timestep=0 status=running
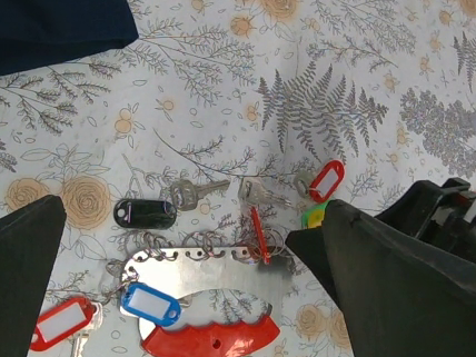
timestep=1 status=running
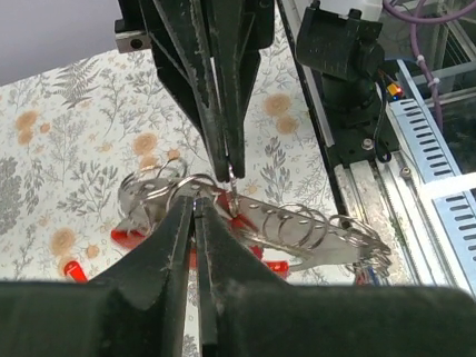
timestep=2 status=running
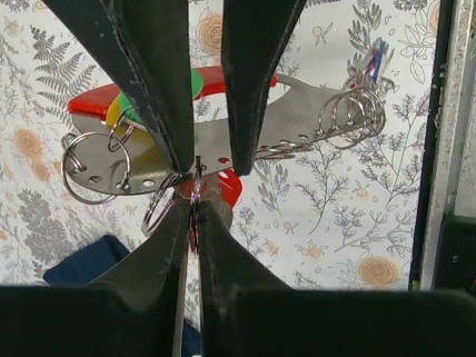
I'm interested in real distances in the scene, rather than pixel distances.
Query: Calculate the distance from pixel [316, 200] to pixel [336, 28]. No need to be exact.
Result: 17 cm
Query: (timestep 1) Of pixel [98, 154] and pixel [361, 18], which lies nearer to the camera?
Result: pixel [361, 18]
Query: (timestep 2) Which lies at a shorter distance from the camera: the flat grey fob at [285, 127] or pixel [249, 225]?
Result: the flat grey fob at [285, 127]
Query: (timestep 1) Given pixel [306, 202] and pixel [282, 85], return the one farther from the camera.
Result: pixel [282, 85]
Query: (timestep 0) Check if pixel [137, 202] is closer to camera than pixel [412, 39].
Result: yep
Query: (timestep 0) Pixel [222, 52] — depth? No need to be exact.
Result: 38 cm
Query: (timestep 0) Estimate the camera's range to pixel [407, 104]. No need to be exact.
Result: 48 cm
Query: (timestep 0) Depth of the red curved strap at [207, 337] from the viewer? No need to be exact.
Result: 34 cm
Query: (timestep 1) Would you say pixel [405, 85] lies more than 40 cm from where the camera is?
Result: yep
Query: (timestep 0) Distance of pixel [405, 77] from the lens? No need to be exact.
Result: 48 cm
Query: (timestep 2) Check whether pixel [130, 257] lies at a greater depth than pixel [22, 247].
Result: nope
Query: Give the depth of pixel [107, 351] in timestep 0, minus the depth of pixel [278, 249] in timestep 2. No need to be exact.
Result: -19 cm
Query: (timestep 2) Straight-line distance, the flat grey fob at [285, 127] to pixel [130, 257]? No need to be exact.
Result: 9 cm
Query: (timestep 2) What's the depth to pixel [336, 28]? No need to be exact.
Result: 36 cm
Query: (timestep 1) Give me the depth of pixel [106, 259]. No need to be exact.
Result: 55 cm
